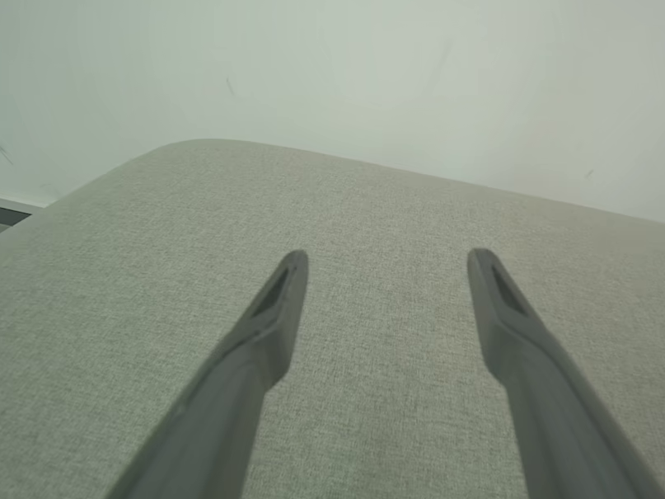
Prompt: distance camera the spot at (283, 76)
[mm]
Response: 617 mm.

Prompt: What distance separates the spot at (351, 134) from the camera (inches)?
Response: 25.2 in.

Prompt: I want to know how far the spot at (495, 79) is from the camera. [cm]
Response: 55.2 cm.

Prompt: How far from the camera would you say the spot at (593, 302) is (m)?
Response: 0.273 m.

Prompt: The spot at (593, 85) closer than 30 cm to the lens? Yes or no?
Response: No.

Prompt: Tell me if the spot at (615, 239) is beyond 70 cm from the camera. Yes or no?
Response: No.

